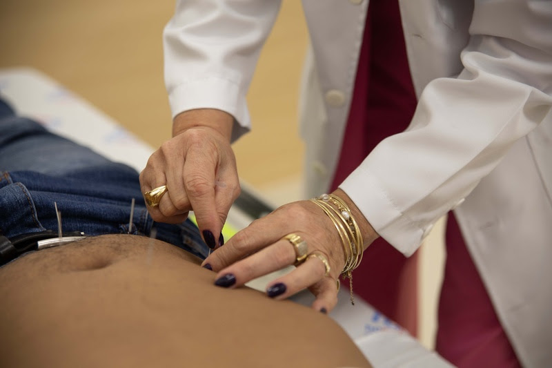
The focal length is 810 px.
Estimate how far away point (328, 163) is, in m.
0.96
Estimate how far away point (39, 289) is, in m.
0.63
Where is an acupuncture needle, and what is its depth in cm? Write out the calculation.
Location: (131, 215)
Endpoints: (129, 233), (133, 198)
Span in pixels = sqrt((133 - 129)^2 + (233 - 198)^2) = 35 px
Real span: about 3.3 cm
Distance from the camera = focal length * real span / span in pixels = 810 * 3.3 / 35 = 76.4 cm
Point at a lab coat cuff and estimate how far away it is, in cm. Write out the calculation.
Location: (383, 212)
Endpoints: (349, 175), (417, 248)
Span in pixels = sqrt((417 - 349)^2 + (248 - 175)^2) = 100 px
Real span: about 8.6 cm
Distance from the camera = focal length * real span / span in pixels = 810 * 8.6 / 100 = 69.7 cm
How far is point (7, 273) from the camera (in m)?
0.66
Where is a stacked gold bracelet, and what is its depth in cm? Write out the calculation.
Location: (345, 233)
Endpoints: (331, 194), (353, 304)
Span in pixels = sqrt((353 - 331)^2 + (304 - 194)^2) = 112 px
Real span: about 9.5 cm
Distance from the camera = focal length * real span / span in pixels = 810 * 9.5 / 112 = 68.7 cm
